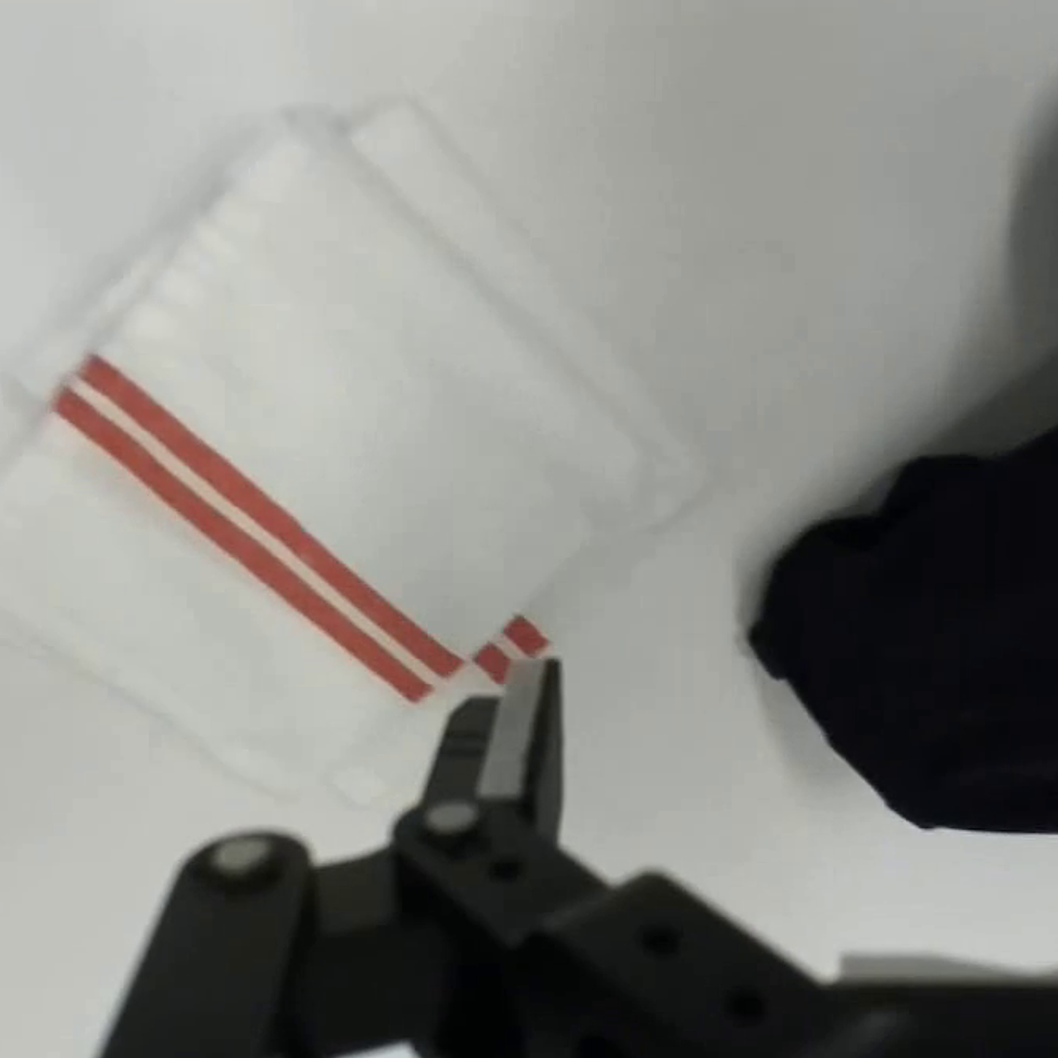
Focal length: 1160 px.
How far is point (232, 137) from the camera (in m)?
0.301
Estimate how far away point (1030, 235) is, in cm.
33.5
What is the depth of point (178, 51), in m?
0.293
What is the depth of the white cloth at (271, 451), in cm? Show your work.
Physical size ≈ 14.7 cm
Edges: (113, 286), (467, 656)
Apparent size = √((467 - 113)² + (656 - 286)²) = 512 px
Depth = focal length × physical size / apparent size = 1160 × 14.7 / 512 = 33.3 cm
